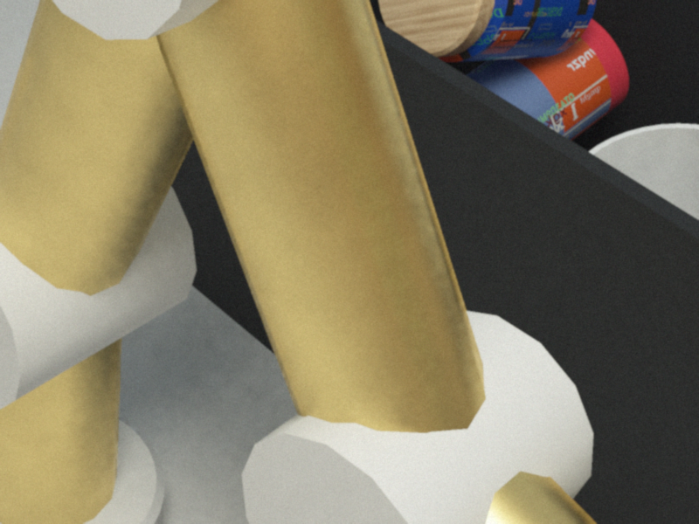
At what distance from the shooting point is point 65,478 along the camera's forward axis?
0.578 m

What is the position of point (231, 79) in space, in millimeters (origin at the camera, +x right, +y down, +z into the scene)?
(-32, -50, 377)

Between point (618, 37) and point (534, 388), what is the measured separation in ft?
1.382

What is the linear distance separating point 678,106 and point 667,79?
0.057ft

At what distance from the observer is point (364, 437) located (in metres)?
0.414

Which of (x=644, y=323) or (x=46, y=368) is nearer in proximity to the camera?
(x=46, y=368)

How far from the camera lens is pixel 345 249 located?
15.56 inches

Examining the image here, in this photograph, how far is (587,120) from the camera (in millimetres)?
774

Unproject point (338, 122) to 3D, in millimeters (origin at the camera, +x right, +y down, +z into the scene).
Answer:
(-3, -39, 384)

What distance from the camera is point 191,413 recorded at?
71.1cm

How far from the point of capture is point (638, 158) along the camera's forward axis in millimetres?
637

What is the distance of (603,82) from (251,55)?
1.417ft

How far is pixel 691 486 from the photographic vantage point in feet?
1.852

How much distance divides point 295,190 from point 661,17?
0.462 metres

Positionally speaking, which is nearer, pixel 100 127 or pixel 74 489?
pixel 100 127

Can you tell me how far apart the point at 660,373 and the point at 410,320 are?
0.183 metres

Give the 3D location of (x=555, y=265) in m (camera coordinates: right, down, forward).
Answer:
(0.086, 0.002, 0.573)

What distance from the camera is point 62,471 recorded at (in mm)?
574

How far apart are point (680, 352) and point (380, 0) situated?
0.254 metres

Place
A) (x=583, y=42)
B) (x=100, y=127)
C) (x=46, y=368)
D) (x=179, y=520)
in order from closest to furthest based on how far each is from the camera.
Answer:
(x=100, y=127) < (x=46, y=368) < (x=179, y=520) < (x=583, y=42)

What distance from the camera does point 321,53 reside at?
1.238 ft

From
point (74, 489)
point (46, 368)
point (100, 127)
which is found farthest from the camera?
point (74, 489)

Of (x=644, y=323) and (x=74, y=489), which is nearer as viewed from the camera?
(x=644, y=323)
